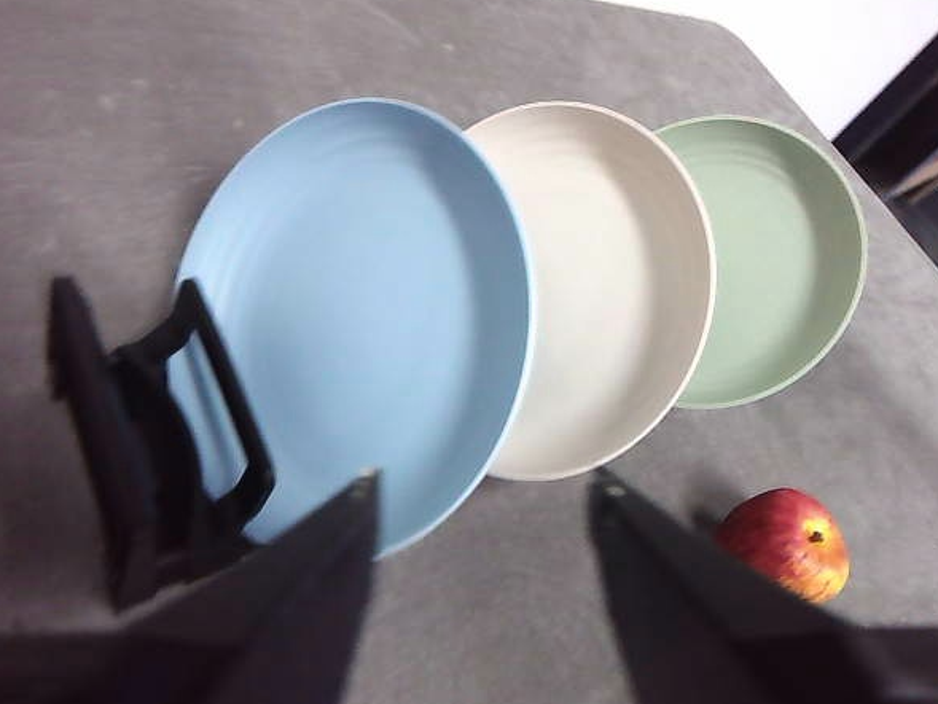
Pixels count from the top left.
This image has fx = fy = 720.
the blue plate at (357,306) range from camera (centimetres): 33.8
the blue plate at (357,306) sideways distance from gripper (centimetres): left: 6.0
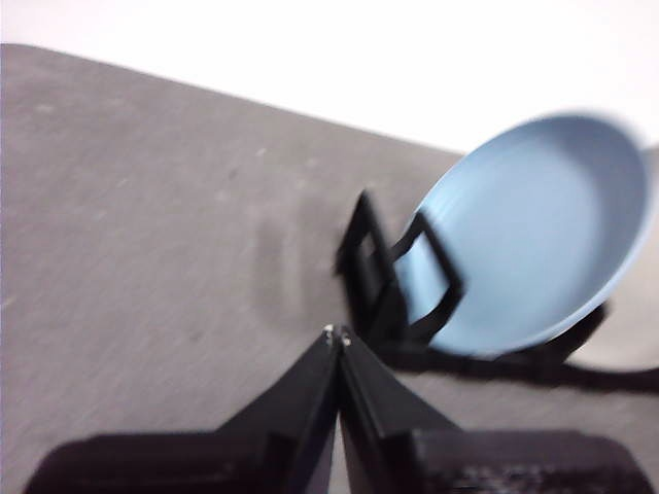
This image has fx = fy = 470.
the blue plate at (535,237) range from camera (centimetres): 35.2
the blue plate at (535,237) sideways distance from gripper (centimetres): right: 14.9
